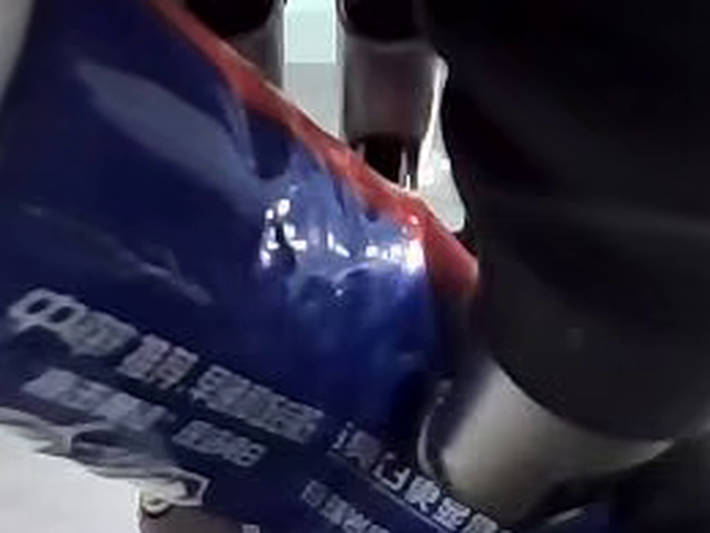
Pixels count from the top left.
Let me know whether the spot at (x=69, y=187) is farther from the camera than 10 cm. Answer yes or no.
no
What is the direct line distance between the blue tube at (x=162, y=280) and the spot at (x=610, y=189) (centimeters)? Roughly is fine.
4
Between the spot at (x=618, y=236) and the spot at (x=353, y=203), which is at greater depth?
spot at (x=353, y=203)
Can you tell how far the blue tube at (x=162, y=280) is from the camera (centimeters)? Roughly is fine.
8
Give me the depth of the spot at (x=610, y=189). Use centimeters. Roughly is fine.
6
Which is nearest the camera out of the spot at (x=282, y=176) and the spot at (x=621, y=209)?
spot at (x=621, y=209)
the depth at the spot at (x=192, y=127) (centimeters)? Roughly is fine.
8
